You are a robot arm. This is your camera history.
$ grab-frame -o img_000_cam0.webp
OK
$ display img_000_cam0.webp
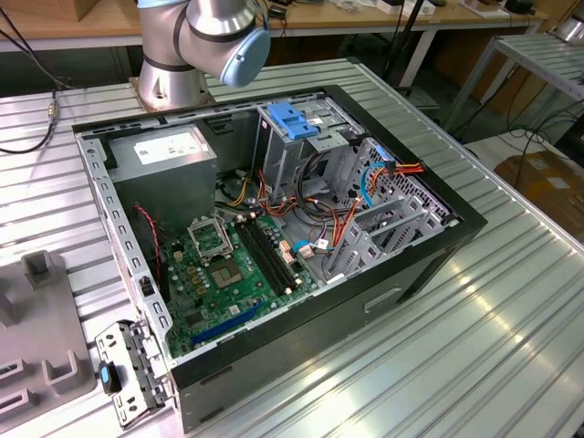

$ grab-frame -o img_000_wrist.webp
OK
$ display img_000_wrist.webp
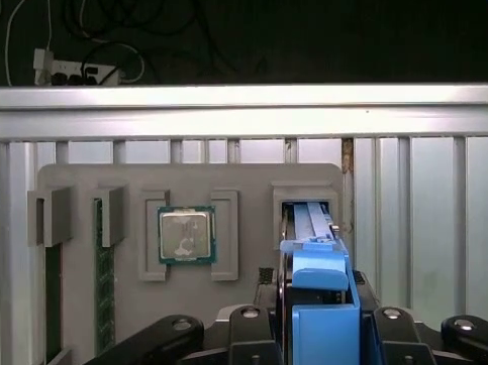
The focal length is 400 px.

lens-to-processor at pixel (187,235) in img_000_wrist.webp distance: 26.0cm
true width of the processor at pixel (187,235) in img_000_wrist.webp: 3.7cm
